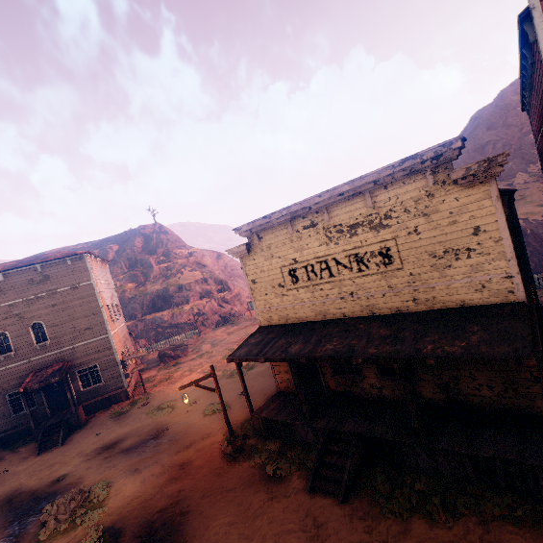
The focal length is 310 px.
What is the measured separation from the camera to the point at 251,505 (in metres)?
9.66

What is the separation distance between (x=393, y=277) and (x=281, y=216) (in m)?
4.85

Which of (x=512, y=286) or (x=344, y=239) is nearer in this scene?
(x=512, y=286)

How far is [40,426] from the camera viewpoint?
780 inches

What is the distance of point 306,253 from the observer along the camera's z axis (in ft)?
39.6

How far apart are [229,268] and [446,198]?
60.3m

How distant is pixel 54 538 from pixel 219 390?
7021mm

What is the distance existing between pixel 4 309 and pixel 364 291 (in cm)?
2312

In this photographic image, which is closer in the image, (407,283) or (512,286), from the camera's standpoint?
(512,286)

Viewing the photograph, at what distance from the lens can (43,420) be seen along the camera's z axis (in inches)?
830

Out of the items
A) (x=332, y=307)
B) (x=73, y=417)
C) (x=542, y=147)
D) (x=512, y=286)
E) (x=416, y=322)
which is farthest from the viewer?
(x=73, y=417)

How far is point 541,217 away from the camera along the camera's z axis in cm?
2559

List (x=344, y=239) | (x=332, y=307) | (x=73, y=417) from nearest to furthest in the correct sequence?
(x=344, y=239), (x=332, y=307), (x=73, y=417)

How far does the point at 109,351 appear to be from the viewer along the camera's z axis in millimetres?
22547

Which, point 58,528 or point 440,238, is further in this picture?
point 58,528

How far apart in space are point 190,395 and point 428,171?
18.8 metres

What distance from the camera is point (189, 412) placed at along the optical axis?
17736 millimetres

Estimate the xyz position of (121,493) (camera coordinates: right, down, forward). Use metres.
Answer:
(-5.79, 8.61, 12.24)

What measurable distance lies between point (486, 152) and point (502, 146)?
1.91 meters

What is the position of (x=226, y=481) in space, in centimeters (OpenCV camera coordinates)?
(-158, 748, 1114)

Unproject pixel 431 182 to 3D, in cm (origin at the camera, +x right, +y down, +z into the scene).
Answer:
(465, -258, 870)

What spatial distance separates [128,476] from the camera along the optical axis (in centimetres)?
1328

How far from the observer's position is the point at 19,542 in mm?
11116
